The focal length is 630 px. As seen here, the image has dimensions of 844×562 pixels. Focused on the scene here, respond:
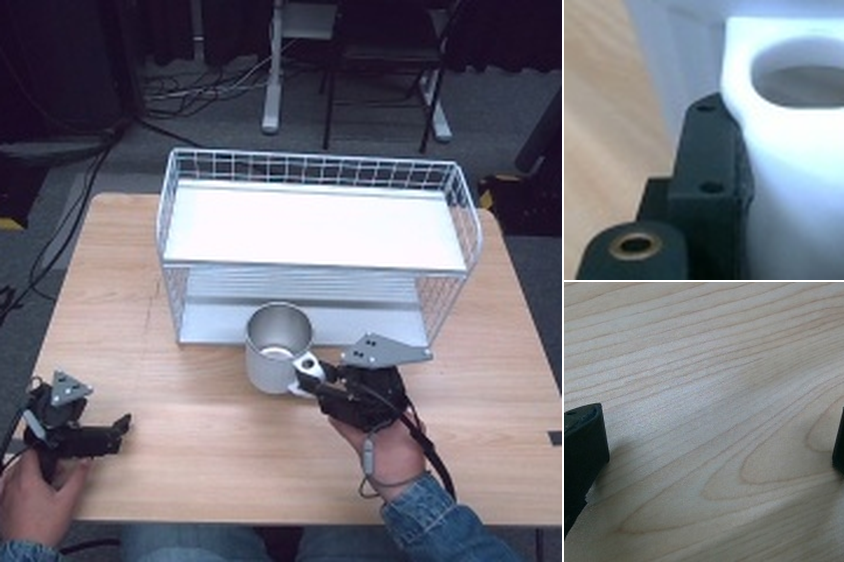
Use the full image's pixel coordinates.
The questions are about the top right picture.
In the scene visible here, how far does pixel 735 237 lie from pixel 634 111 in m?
0.22

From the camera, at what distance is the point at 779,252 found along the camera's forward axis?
0.269 feet

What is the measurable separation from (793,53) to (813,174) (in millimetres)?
25

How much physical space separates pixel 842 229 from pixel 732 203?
0.02 metres

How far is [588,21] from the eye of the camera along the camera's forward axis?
33.1 cm

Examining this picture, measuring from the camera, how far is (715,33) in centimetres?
10.8

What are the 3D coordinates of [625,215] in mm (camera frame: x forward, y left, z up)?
(256, 30, -30)

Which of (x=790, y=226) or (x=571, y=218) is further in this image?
(x=571, y=218)

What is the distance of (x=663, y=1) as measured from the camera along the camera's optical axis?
0.11 meters

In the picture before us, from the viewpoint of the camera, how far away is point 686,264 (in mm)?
66

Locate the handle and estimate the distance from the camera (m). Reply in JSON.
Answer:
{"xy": [816, 183], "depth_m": 0.080}

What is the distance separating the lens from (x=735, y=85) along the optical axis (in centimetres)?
8.8

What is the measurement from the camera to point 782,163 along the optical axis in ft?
0.26

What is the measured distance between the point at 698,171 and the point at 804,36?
3.1cm

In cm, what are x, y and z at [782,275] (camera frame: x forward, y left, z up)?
(8.3, -1.0, -1.8)

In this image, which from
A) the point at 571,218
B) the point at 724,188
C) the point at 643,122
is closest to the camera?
the point at 724,188

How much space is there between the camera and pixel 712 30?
10.7cm

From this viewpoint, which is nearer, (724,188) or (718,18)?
(724,188)
